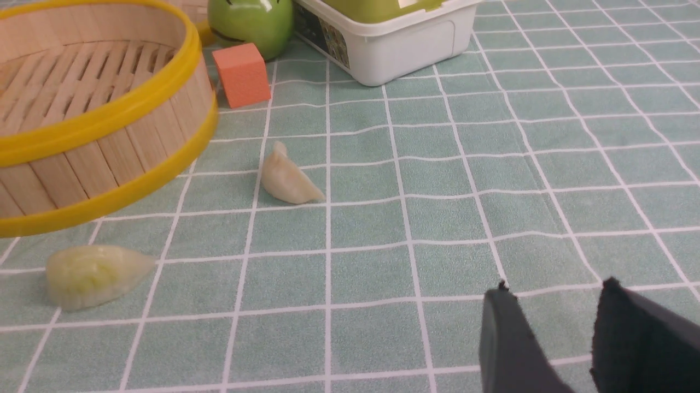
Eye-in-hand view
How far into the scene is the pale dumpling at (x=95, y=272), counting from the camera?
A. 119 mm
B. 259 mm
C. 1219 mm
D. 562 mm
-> B
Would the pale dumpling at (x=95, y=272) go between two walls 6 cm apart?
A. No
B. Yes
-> B
